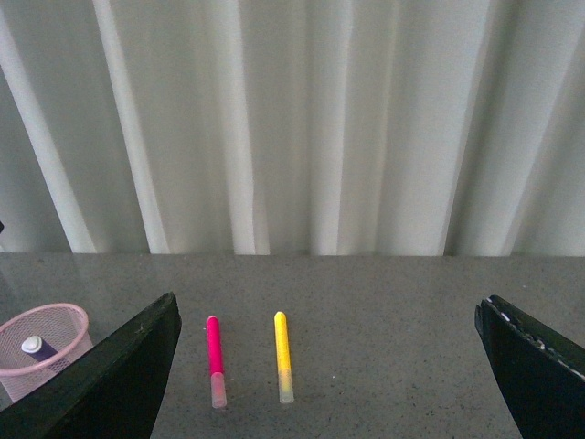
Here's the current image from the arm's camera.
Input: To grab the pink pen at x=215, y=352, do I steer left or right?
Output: To grasp the pink pen at x=215, y=352, the jaws have to slide left.
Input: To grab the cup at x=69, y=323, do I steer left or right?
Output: To grasp the cup at x=69, y=323, the jaws have to slide left.
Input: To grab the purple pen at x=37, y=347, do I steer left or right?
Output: To grasp the purple pen at x=37, y=347, the jaws have to slide left.
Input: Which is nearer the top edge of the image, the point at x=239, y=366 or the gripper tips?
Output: The gripper tips are closer to the top edge than the point at x=239, y=366.
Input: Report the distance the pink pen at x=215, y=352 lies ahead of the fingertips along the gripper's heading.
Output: Looking down the gripper's axis, the fingertips are behind the pink pen at x=215, y=352 by 22.8 centimeters.
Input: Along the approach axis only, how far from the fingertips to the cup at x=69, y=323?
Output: The along-axis distance from the fingertips to the cup at x=69, y=323 works out to 21.0 centimeters.
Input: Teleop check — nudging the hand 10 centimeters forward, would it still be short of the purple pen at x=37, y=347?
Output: yes
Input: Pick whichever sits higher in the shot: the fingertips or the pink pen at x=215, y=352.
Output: The fingertips are higher in the shot.
